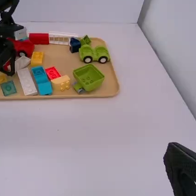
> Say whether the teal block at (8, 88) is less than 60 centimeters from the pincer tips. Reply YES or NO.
YES
